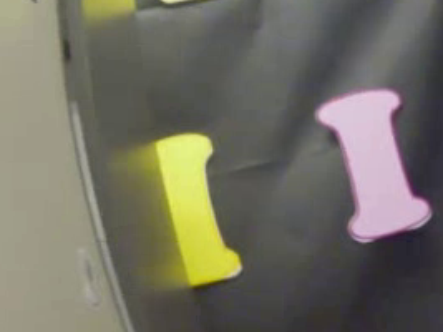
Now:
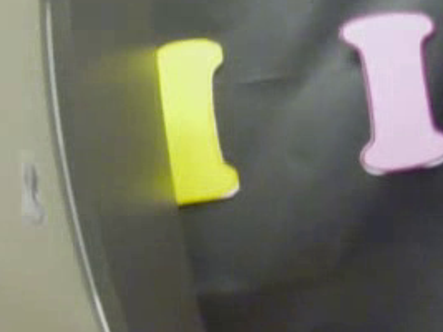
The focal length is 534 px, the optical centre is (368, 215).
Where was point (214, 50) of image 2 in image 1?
[204, 142]
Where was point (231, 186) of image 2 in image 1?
[234, 267]
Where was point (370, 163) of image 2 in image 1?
[358, 233]
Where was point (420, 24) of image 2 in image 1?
[387, 99]
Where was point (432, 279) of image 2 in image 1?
[430, 330]
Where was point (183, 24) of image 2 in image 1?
[174, 118]
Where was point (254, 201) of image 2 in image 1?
[258, 278]
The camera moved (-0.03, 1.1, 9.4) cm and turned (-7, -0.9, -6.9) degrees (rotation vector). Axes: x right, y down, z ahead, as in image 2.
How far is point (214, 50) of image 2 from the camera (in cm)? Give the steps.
In image 1: (204, 142)
Lens distortion: too large to triangulate
Depth by eye ~ 91.1 cm
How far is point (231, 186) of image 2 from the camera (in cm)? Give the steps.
In image 1: (234, 267)
Lens distortion: too large to triangulate
Depth by eye ~ 92.4 cm
